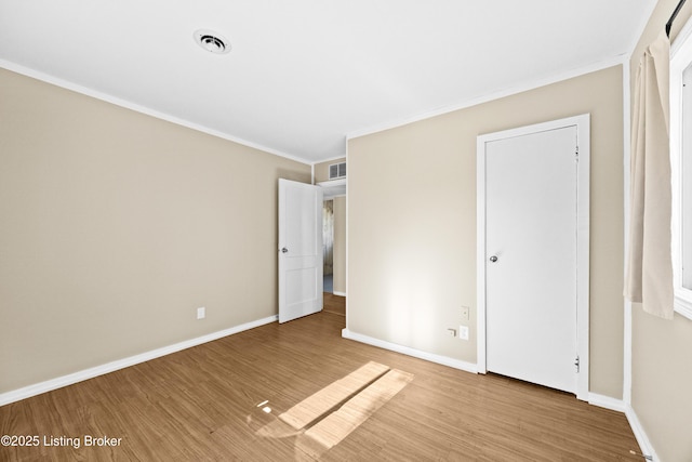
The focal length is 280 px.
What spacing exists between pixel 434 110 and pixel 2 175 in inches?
142

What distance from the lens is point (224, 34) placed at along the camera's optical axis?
1.79 m

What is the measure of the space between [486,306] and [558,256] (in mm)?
704

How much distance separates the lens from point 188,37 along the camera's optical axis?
1.82 metres

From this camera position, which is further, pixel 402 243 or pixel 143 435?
pixel 402 243

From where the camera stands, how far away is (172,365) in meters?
2.74

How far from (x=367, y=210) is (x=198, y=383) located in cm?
235

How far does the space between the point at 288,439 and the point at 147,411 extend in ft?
3.57

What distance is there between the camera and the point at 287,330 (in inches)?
147

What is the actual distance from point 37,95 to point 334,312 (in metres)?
4.05

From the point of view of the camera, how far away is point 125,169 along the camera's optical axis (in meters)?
2.71

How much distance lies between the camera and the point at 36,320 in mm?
2215

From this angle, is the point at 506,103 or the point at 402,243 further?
the point at 402,243

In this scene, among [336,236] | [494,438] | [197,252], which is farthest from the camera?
[336,236]

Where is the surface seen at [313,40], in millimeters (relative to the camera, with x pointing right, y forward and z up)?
(-217, 1856, 1250)

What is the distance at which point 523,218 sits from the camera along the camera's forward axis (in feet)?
7.71

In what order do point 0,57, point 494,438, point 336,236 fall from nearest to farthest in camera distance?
point 494,438, point 0,57, point 336,236

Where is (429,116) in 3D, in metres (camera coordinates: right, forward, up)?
(0.85, 2.88, 1.17)

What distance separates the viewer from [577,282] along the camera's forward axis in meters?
2.13

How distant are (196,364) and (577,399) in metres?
3.27

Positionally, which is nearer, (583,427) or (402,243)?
(583,427)

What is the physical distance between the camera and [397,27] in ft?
5.74

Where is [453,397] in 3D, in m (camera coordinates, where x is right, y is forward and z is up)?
(0.83, 2.19, -1.29)
